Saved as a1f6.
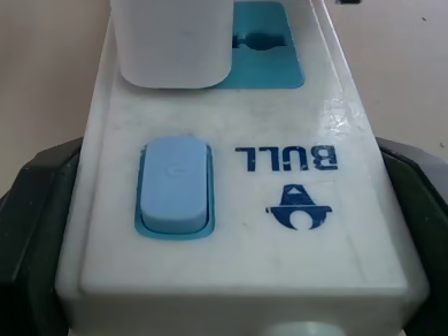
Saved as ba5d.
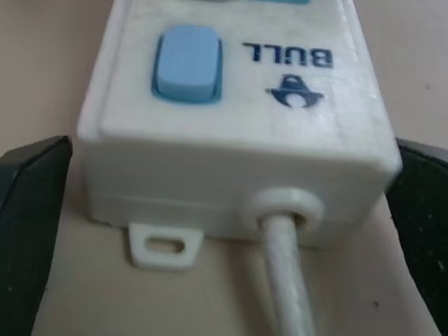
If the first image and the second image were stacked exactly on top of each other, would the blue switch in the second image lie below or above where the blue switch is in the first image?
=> above
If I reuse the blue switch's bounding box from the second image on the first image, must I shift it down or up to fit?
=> down
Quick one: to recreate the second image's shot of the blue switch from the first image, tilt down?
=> yes
